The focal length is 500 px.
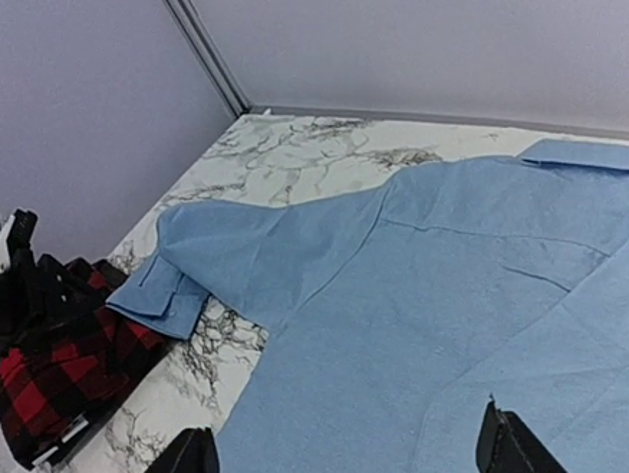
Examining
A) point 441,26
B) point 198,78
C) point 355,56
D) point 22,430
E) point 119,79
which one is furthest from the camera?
point 198,78

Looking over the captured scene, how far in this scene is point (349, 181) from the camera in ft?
1.96

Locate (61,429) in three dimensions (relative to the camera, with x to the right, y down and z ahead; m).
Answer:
(-0.265, 0.204, 0.447)

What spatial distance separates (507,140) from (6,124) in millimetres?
694

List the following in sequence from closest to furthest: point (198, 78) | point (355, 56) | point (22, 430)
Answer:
point (22, 430), point (355, 56), point (198, 78)

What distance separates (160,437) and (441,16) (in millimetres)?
539

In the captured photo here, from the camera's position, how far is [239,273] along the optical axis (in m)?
0.53

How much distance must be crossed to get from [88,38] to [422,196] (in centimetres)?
58.1

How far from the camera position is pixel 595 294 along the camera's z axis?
346mm

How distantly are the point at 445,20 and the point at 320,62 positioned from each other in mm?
237

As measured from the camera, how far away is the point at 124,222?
0.81 m

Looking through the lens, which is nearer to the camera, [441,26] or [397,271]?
[397,271]

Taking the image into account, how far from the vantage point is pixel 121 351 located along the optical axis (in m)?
0.51

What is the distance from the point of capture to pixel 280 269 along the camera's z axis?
0.53 meters

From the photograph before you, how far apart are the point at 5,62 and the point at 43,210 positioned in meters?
0.24

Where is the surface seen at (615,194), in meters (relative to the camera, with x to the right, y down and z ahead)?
(0.274, -0.034, 0.393)

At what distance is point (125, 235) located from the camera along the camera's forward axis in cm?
81.9

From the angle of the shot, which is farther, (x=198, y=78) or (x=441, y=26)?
(x=198, y=78)

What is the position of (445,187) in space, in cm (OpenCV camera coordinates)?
(13.6, -5.0, 49.9)

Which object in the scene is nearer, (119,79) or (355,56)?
(355,56)

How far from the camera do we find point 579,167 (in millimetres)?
434

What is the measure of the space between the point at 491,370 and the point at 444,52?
0.38 meters

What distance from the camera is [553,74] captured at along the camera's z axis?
47.2 centimetres
